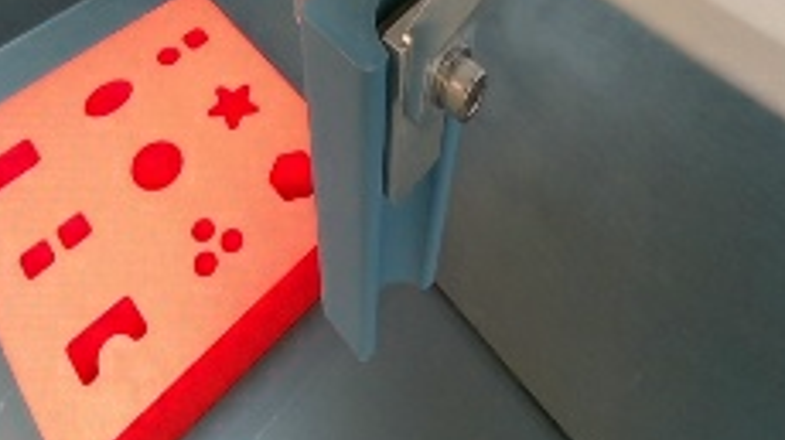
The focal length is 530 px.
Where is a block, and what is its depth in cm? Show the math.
Pixel: (131, 226)
Edge pixels: (52, 76), (235, 376)
Size in pixels = √((235 − 52)² + (376 − 76)²) = 351 px
True size ≈ 22.9 cm
Distance = focal length × true size / size in pixels = 530 × 22.9 / 351 = 34.6 cm
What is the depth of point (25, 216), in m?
0.344
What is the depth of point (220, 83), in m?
0.405
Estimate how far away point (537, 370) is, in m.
0.342
